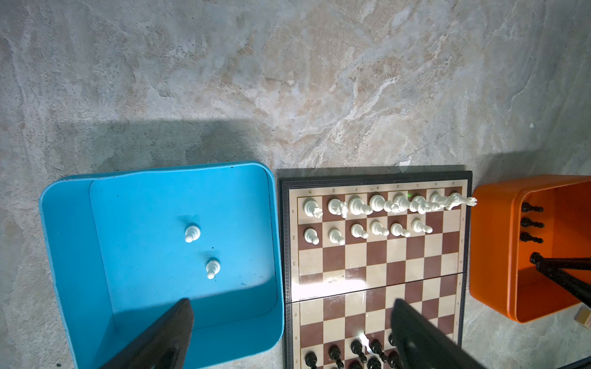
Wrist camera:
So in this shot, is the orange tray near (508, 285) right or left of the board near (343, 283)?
Right
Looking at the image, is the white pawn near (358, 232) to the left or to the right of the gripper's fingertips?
Right
